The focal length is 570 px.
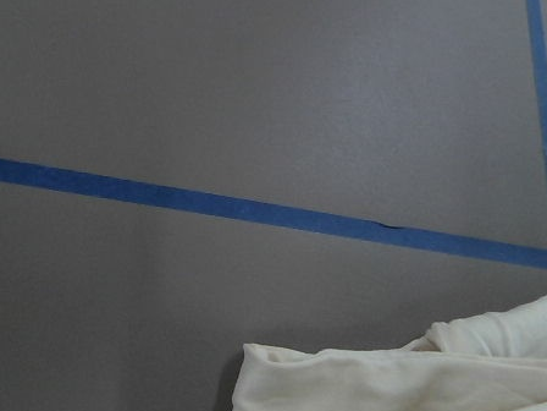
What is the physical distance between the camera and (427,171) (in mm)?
288

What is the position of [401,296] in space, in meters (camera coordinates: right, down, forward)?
(0.058, 0.041, 0.264)

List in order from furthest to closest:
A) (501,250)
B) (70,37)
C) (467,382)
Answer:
(501,250) > (70,37) > (467,382)

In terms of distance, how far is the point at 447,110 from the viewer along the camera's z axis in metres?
0.303

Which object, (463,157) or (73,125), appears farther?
(463,157)

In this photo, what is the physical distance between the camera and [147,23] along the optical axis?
272 millimetres

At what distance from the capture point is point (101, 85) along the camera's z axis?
0.258 metres

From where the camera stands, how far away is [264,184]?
0.264m

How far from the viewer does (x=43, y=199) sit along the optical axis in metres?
0.237

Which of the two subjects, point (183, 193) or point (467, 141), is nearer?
point (183, 193)

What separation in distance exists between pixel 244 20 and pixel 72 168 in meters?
0.115

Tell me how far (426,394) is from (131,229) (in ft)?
0.454

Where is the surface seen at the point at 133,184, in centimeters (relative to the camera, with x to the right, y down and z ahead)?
(-6.2, -0.9, 24.8)

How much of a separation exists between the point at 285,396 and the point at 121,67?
163 mm

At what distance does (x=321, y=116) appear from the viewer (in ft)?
0.925

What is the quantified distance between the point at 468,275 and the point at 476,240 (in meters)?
0.019

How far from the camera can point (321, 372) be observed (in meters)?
0.225

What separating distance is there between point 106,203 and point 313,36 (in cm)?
13.8

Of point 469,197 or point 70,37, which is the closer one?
point 70,37

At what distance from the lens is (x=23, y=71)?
0.250 meters

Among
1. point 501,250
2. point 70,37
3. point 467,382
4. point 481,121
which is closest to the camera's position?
point 467,382

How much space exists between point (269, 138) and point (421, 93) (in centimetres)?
9.0

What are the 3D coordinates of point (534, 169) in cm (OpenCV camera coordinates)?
(13.8, -1.9, 30.5)
